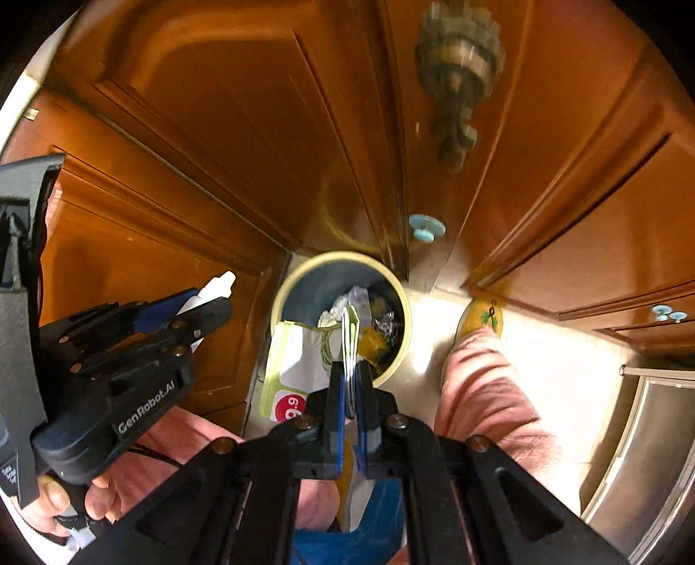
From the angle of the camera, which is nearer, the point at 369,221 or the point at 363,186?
the point at 363,186

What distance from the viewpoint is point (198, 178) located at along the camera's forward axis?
0.298 metres

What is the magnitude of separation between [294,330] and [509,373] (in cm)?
38.4

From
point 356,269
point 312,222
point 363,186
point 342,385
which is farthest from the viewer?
point 356,269

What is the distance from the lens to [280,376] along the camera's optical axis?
0.127m

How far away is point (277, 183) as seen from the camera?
0.261 m

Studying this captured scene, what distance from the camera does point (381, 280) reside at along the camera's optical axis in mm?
455

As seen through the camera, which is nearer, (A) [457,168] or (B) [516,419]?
(A) [457,168]

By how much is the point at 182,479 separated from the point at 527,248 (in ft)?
1.000

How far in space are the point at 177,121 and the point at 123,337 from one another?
0.606 feet

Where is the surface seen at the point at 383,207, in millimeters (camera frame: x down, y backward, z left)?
(-87, -242, -33)

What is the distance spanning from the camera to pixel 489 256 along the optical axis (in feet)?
0.891

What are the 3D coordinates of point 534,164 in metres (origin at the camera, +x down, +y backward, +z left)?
(-0.073, -0.105, -0.102)

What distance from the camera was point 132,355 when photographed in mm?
85

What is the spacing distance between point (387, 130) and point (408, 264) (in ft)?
0.952

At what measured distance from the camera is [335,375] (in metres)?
0.109

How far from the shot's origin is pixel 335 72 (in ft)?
0.308
